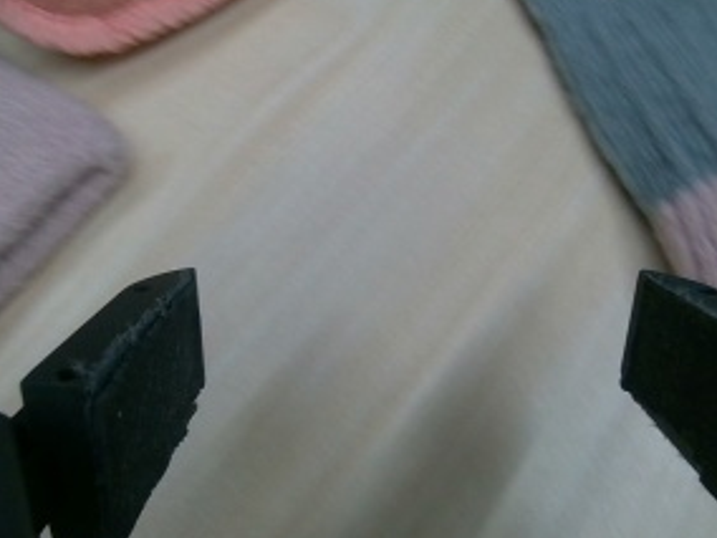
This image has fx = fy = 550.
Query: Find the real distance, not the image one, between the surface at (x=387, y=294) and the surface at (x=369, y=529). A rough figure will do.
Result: The estimated distance from the surface at (x=369, y=529) to the surface at (x=387, y=294) is 5 centimetres.
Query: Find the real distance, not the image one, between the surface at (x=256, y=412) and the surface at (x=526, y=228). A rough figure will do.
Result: The estimated distance from the surface at (x=526, y=228) to the surface at (x=256, y=412) is 8 centimetres.
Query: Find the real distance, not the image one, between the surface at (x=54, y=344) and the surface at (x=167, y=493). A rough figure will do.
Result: The estimated distance from the surface at (x=167, y=493) to the surface at (x=54, y=344) is 4 centimetres.
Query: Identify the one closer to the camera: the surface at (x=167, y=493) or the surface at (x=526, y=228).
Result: Of the surface at (x=167, y=493) and the surface at (x=526, y=228), the camera is closer to the surface at (x=167, y=493).
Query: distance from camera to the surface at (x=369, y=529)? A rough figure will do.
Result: The estimated depth of the surface at (x=369, y=529) from the camera is 11 centimetres.
